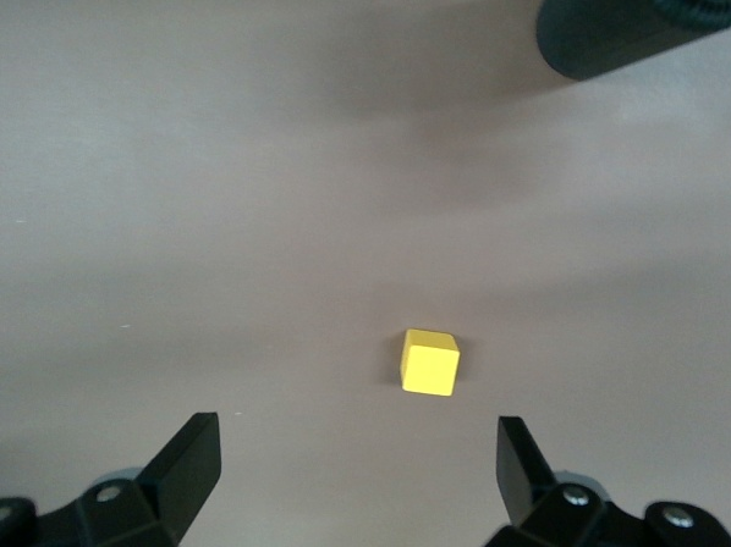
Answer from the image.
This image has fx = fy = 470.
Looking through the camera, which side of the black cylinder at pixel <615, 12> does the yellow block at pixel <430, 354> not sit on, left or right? right
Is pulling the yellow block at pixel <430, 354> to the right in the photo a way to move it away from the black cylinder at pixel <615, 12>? no
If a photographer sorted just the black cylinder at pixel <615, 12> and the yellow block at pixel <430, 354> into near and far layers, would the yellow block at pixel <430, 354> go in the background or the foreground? the background
